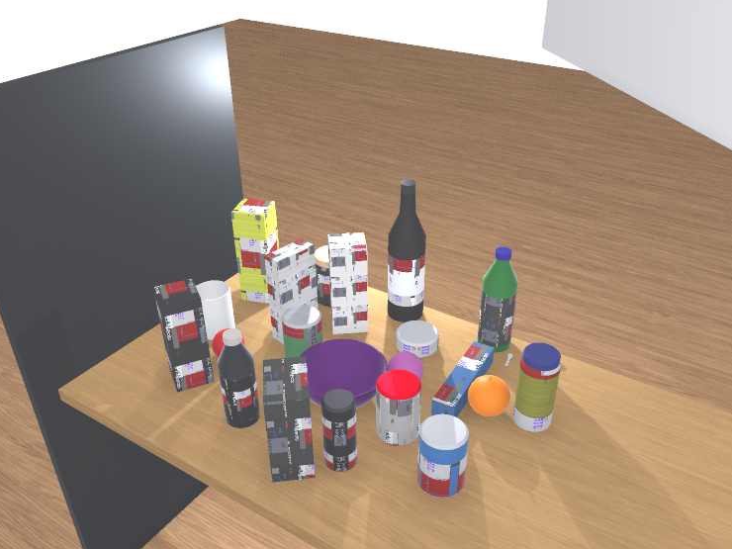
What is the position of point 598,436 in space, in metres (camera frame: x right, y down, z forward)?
(0.393, 0.274, 1.170)

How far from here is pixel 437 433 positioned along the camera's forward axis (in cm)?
102.8

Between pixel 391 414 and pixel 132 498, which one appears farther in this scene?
pixel 132 498

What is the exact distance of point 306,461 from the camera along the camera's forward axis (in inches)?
42.48

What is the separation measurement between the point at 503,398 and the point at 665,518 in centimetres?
30.1

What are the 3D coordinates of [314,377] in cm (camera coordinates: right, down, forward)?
(-9.5, 18.9, 127.9)

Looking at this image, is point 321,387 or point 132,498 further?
point 132,498

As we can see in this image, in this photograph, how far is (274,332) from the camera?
55.22 inches

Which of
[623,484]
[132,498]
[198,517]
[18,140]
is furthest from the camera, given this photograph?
[198,517]

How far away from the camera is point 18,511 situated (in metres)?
1.85

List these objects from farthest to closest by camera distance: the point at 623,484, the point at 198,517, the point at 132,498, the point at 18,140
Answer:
1. the point at 198,517
2. the point at 132,498
3. the point at 18,140
4. the point at 623,484

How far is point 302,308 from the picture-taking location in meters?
1.31

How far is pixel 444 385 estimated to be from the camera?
4.032ft

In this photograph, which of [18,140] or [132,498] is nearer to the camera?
[18,140]

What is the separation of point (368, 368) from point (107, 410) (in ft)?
1.54

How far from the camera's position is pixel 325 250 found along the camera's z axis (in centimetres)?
148.6

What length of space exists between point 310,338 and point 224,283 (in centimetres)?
25.0

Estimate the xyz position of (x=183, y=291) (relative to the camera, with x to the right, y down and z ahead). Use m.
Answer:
(-0.318, 0.029, 1.217)

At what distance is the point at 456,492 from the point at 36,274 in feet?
2.74

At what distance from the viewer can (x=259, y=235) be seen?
56.40 inches

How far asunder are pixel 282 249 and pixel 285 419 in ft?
1.32

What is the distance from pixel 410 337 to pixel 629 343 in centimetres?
137.6

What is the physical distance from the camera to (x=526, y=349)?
44.59 inches
